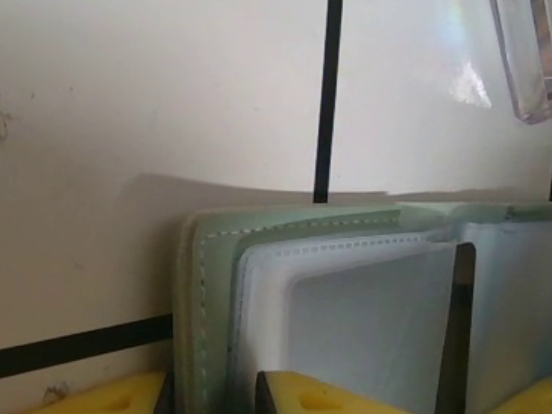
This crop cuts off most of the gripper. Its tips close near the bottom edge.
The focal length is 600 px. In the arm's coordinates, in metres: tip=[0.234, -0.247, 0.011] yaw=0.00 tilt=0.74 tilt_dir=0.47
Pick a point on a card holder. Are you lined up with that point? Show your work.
Card holder: at (392, 252)
Spot straight below the gripper: (215, 397)
Error right in the image ≈ 0.046 m
Error up in the image ≈ 0.015 m
Image right, in the arm's axes = (cos(yaw), sin(yaw)) = (cos(0.00), sin(0.00)) = (1.000, 0.000)
Image up, in the arm's axes = (-sin(yaw), cos(yaw)) = (0.000, 1.000)
Move = error right × image right + error up × image up = 0.046 × (1.000, 0.000) + 0.015 × (0.000, 1.000) = (0.046, 0.015) m
Goal = tip + move = (0.234, -0.247) + (0.046, 0.015) = (0.280, -0.232) m
Distance to move = √(0.046² + 0.015²) = 0.048 m
Lined up (within 0.02 m)? 0.048 ≥ 0.02, so no
